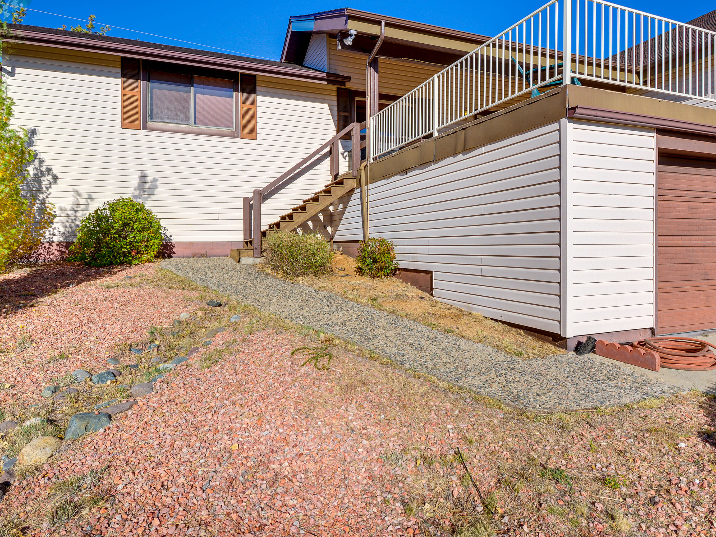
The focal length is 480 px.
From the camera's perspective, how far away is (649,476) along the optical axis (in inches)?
108

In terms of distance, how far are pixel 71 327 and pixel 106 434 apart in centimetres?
256

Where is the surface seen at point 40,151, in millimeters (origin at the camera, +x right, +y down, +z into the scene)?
(-6401, -2383, 9510)

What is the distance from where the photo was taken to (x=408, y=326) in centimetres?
551

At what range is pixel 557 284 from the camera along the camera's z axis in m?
4.93

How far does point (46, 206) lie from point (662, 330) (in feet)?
35.2

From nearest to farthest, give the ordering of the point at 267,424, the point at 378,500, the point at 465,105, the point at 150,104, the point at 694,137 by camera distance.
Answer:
the point at 378,500, the point at 267,424, the point at 694,137, the point at 465,105, the point at 150,104

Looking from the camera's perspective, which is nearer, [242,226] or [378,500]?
[378,500]

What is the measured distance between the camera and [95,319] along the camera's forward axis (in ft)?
18.3

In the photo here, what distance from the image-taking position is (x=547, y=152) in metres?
4.98

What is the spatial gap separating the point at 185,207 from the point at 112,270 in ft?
8.61

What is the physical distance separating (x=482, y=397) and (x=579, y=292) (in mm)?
1952

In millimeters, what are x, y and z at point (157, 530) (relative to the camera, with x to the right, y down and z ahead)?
(-987, 1285, 2404)

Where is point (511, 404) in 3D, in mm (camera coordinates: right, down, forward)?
(1143, 1007, 3591)

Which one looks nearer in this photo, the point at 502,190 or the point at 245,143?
the point at 502,190

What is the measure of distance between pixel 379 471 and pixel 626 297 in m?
3.77

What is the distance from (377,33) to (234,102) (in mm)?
3709

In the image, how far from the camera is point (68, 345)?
4.85 meters

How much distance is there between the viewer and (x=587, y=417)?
3443 mm

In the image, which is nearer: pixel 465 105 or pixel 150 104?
pixel 465 105

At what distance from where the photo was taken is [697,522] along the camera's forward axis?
7.81 ft

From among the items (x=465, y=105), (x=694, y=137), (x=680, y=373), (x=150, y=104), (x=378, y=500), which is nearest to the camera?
(x=378, y=500)

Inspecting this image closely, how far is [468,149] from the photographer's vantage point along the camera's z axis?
251 inches
